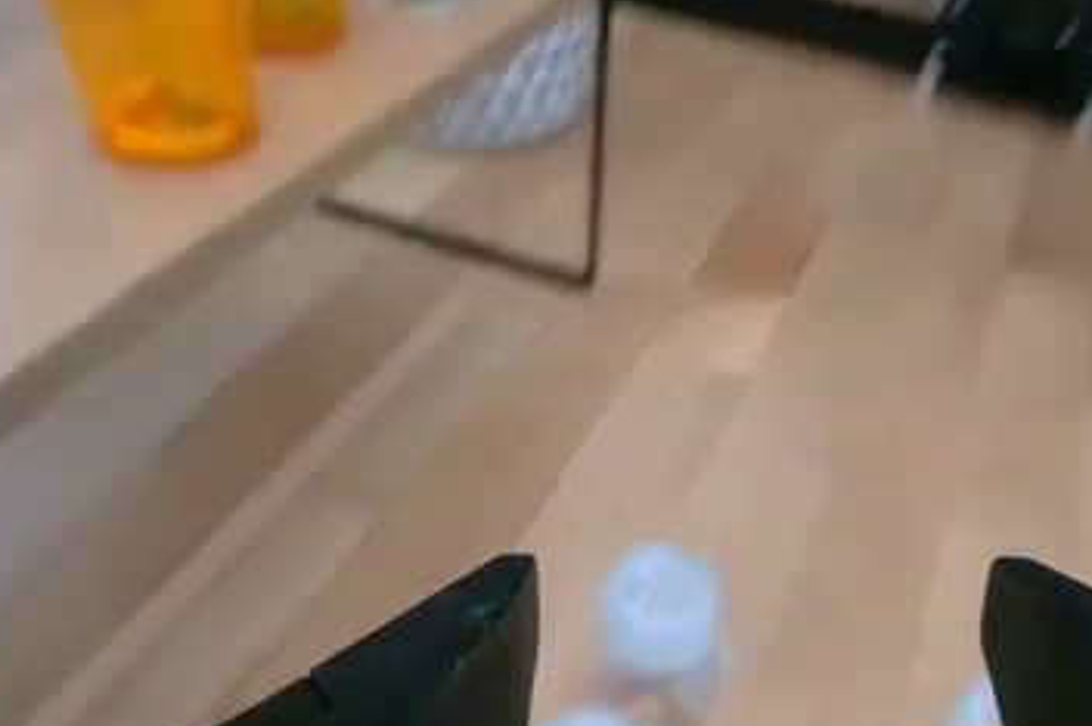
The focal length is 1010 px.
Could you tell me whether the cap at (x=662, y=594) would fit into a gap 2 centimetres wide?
no

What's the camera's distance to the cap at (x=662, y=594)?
roughly 26.8 centimetres

